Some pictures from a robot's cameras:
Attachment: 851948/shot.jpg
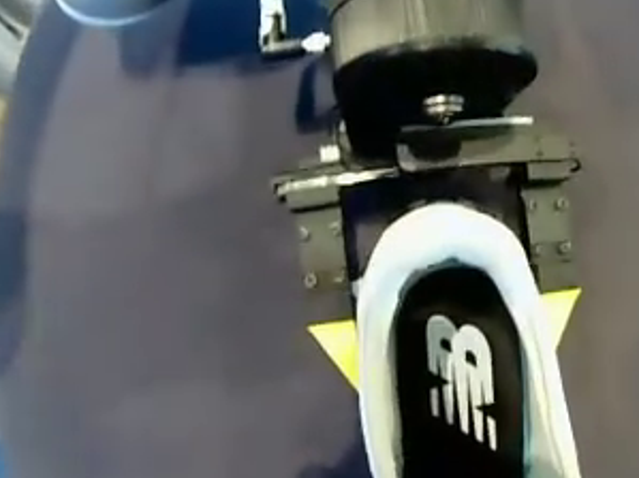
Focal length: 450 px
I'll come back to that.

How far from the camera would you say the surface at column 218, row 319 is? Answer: 25cm
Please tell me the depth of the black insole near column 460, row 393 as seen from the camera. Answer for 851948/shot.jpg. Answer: 18cm
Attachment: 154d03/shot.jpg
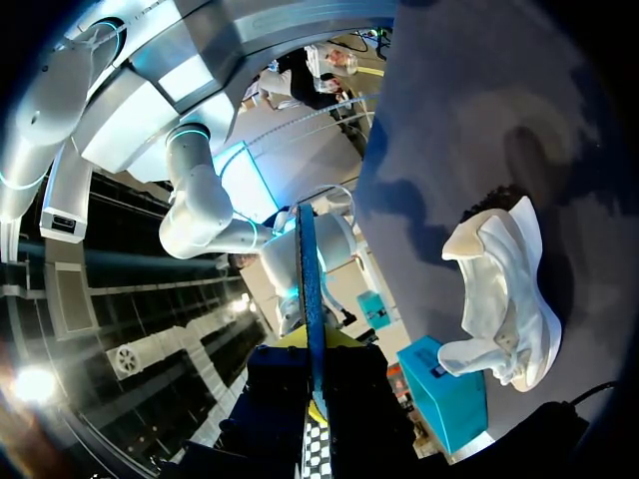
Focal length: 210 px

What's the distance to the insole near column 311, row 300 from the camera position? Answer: 9cm
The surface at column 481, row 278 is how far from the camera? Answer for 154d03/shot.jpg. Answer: 21cm
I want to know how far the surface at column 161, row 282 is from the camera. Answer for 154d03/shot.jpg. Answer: 378cm
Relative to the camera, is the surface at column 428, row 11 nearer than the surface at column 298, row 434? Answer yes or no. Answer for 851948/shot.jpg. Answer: yes
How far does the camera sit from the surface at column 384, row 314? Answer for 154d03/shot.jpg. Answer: 163cm
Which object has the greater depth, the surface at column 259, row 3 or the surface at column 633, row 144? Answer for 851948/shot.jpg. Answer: the surface at column 259, row 3
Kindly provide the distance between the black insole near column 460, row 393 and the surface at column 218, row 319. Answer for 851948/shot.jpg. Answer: 14cm
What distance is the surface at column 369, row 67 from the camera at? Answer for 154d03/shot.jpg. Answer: 123cm
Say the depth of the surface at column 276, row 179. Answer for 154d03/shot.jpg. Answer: 224cm
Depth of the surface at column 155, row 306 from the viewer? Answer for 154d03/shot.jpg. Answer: 335cm
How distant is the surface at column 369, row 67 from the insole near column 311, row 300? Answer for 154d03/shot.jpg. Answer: 191cm
